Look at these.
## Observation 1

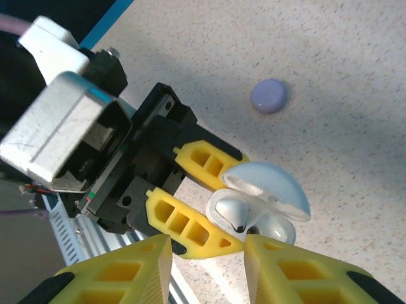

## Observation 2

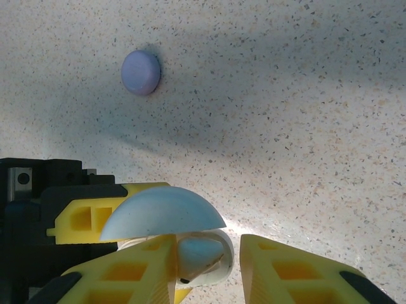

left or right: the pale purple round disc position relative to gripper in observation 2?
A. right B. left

B

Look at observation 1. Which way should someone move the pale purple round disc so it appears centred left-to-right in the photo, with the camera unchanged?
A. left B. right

A

